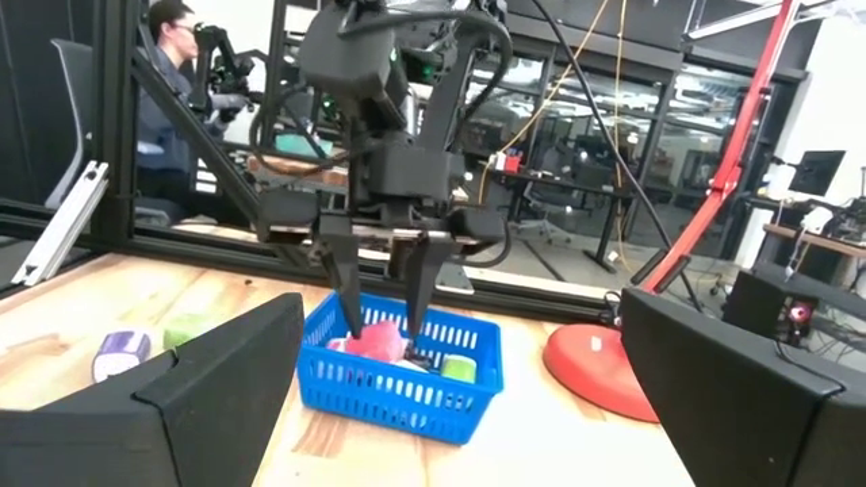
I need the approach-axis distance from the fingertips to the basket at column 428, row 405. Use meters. Roughly 0.148 m.
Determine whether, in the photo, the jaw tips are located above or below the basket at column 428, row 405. The jaw tips appear above the basket at column 428, row 405 in the photo.
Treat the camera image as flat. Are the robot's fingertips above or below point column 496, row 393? In the camera image, the robot's fingertips are above point column 496, row 393.
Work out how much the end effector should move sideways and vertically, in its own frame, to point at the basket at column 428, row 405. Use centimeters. Shift 1.2 cm to the left and 15.8 cm down.
